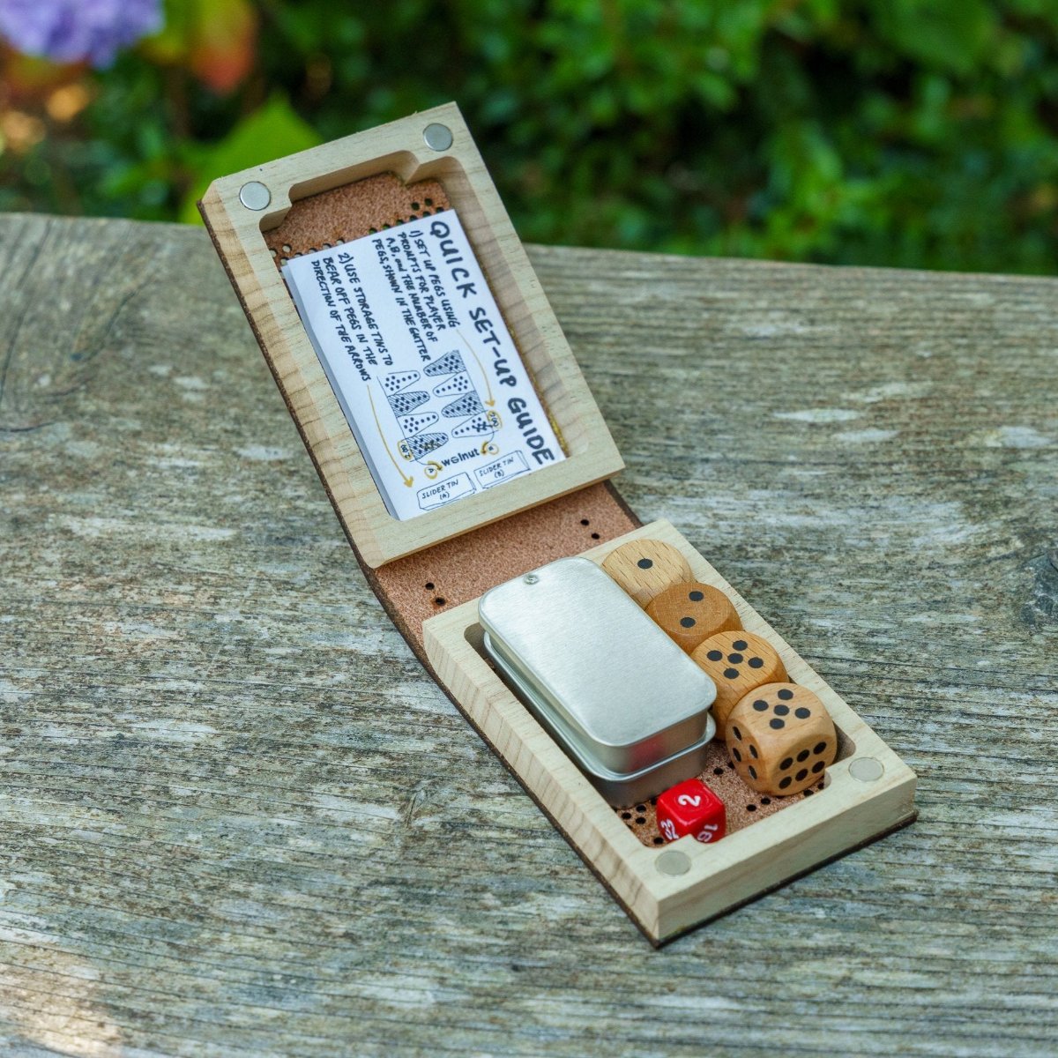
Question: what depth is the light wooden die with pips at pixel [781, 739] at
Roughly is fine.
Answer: 46 cm

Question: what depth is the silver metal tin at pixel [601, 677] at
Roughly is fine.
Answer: 47 cm

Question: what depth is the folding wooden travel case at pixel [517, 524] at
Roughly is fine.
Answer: 54 cm

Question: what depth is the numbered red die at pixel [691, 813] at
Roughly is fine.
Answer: 46 cm

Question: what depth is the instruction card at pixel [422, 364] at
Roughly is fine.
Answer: 55 cm

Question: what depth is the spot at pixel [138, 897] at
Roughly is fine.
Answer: 47 cm

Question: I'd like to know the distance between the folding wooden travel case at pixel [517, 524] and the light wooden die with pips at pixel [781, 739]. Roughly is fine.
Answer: 11 cm

